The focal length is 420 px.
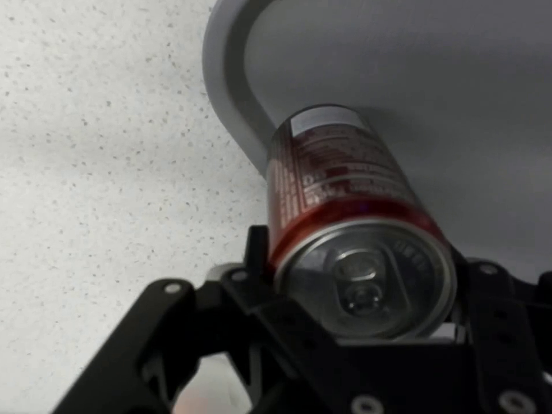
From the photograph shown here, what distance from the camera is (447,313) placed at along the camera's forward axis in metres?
0.136

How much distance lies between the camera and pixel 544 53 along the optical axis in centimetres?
22.2

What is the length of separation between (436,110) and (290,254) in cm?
15.6

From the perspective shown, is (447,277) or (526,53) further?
(526,53)

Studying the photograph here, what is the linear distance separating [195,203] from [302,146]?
0.131 m

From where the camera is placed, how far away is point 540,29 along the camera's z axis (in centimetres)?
21.6

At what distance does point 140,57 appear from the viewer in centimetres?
22.5

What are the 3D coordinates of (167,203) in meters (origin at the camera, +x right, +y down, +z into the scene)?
(-0.073, -0.002, 0.278)

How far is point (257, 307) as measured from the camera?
101 mm

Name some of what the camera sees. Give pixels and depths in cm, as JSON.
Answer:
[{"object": "flat grey rectangular tray", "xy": [466, 86], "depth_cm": 23.2}, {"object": "small red cylindrical drink can", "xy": [342, 167], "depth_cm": 14.4}]

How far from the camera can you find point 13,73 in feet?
0.748

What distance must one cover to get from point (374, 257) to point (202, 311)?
0.177 feet

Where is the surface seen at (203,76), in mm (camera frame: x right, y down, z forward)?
(-37, -67, 215)

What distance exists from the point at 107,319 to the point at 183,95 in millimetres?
205

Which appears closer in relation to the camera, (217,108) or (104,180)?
(217,108)

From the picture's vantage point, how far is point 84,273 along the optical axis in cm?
31.2

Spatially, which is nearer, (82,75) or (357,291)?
(357,291)

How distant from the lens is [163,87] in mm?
234
